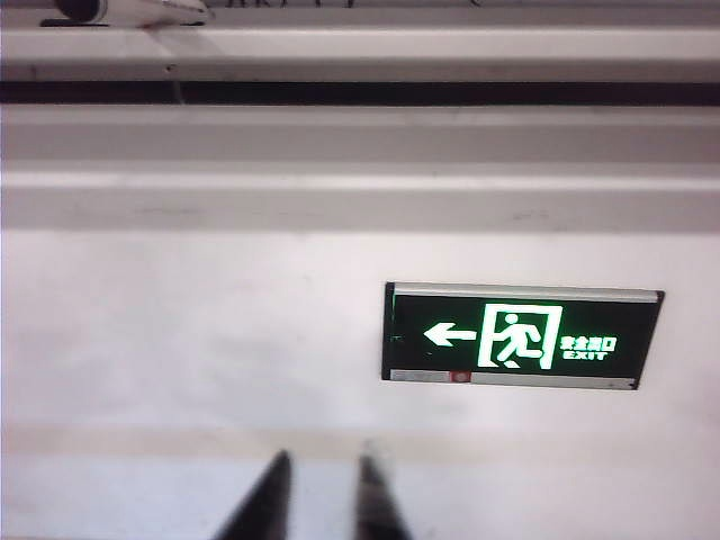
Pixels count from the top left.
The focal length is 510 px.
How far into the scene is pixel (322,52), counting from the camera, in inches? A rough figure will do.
Around 9 inches.
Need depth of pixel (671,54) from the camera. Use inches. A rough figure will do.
Around 9 inches.
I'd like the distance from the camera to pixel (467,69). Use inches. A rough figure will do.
Around 10 inches.
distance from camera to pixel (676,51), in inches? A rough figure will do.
Around 9 inches.
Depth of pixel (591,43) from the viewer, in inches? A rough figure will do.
Around 9 inches.
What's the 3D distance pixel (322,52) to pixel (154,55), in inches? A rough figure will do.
Around 3 inches.
